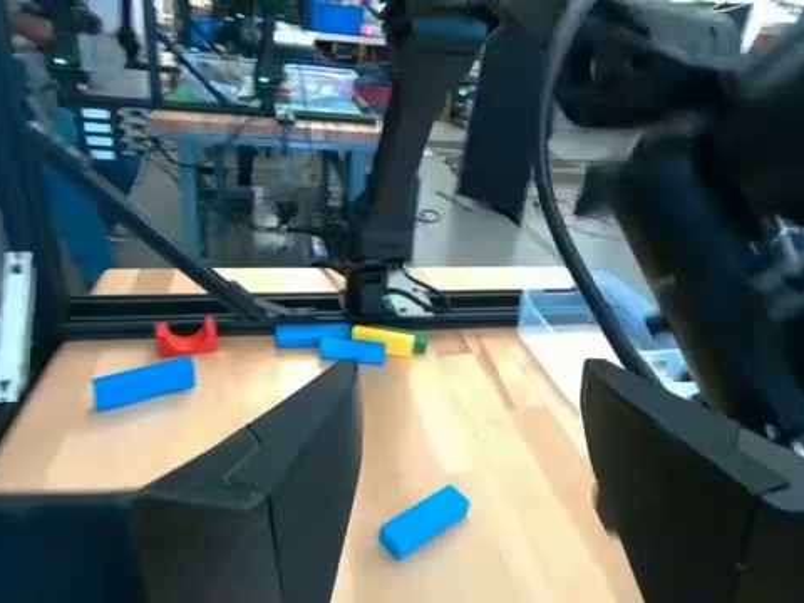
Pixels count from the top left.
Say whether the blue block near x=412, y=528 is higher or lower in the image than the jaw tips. lower
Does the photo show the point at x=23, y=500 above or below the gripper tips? below
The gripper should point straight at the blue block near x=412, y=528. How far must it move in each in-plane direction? left: 14 millimetres, down: 259 millimetres
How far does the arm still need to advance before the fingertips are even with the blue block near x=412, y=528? 234 millimetres
